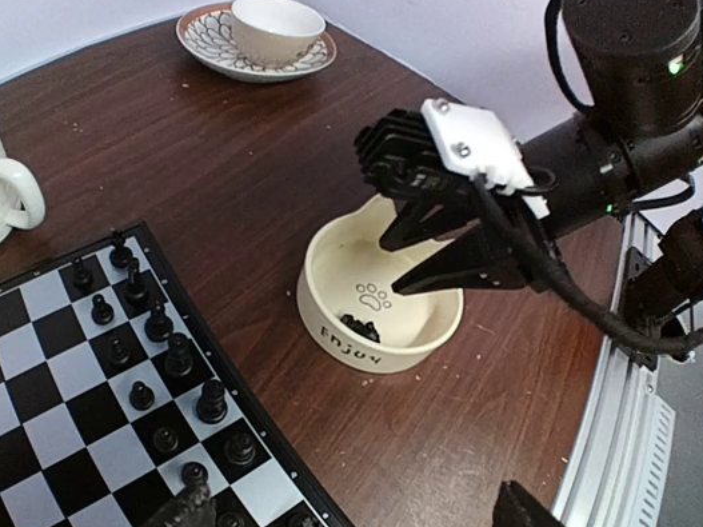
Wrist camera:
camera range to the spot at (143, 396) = 23.7 centimeters
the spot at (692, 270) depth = 38.0 centimeters
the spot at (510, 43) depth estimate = 59.8 centimeters
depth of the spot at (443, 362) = 35.1 centimeters
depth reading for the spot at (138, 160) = 37.8 centimeters
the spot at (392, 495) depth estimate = 27.4 centimeters
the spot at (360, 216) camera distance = 36.6 centimeters
